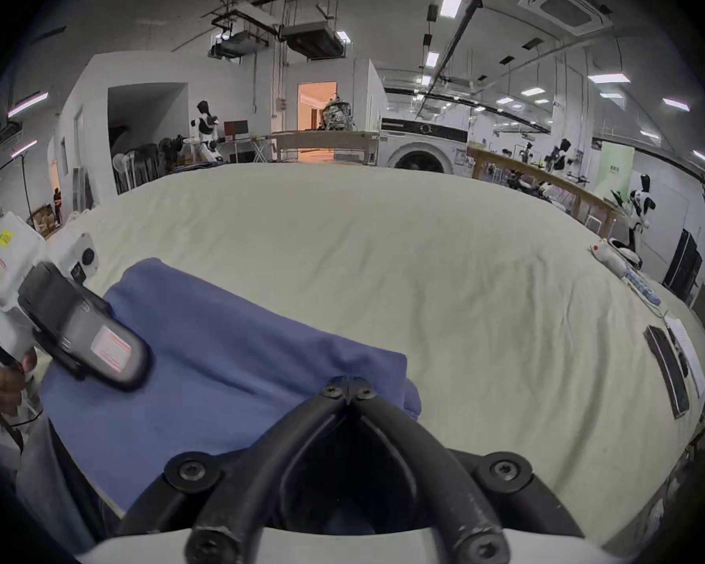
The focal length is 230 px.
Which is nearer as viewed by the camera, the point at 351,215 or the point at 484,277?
the point at 484,277

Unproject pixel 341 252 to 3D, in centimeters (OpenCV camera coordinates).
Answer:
(-1.2, -3.4, 25.8)

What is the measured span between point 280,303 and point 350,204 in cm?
27.1

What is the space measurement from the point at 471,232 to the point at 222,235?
386 millimetres

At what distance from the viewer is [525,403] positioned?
0.114 metres

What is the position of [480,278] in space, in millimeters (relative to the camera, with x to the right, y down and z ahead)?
(145, -4, 231)

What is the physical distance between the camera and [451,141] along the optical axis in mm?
1188

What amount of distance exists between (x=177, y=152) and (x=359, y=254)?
5018mm

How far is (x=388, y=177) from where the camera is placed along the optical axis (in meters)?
0.669

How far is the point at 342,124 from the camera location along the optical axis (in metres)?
1.428

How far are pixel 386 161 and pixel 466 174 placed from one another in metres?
0.571

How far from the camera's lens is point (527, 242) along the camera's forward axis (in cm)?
32.3

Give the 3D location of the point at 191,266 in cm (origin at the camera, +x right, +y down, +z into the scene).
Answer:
(-19.2, -1.8, 22.4)

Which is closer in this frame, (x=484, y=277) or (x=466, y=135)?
(x=484, y=277)

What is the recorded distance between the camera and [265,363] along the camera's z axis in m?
0.122

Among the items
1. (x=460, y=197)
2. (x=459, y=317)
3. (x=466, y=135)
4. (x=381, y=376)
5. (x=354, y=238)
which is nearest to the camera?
(x=381, y=376)

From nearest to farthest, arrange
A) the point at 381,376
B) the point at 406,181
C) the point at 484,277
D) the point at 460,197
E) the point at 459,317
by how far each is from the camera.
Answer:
the point at 381,376
the point at 459,317
the point at 484,277
the point at 460,197
the point at 406,181

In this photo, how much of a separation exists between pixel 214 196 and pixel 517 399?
2.031ft

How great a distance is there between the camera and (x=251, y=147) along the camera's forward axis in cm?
465.9

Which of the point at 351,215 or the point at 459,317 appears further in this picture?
the point at 351,215

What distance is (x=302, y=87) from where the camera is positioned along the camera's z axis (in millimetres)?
4800

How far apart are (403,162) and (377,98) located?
268.39 inches

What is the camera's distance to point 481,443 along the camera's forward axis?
100 millimetres
